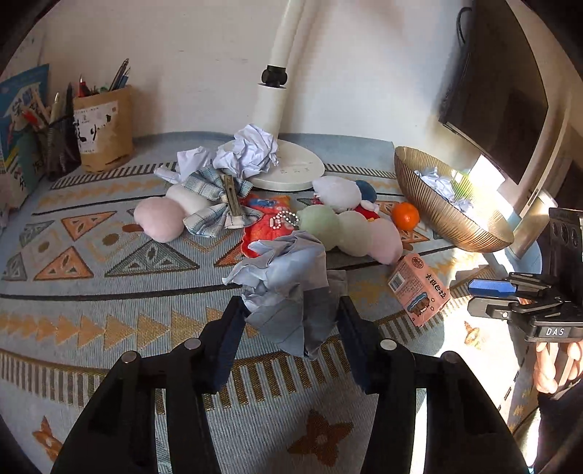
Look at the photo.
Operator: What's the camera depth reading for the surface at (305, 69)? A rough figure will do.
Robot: 30 cm
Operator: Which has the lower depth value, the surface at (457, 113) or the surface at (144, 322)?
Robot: The surface at (144, 322)
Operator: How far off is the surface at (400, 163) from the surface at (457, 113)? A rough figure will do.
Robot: 27 cm
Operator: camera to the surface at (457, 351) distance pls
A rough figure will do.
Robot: 16 cm
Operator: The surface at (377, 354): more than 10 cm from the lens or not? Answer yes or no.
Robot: No
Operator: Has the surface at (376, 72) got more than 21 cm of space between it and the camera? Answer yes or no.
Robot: Yes
